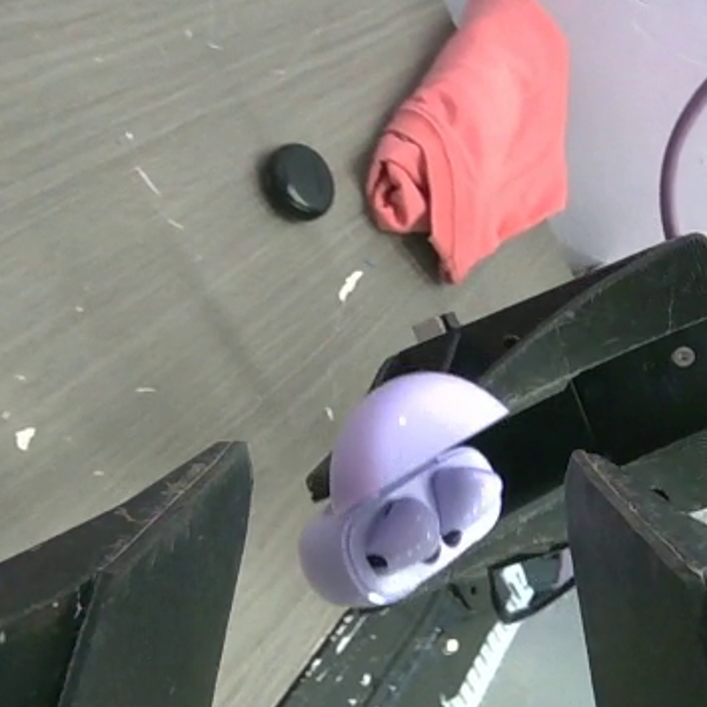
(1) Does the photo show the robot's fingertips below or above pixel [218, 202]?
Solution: below
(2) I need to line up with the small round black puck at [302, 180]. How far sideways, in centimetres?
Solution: 6.8 left
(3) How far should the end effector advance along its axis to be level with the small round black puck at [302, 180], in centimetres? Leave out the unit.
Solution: 31.3
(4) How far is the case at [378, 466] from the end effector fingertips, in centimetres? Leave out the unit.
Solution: 0.5
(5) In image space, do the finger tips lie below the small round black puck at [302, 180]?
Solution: yes
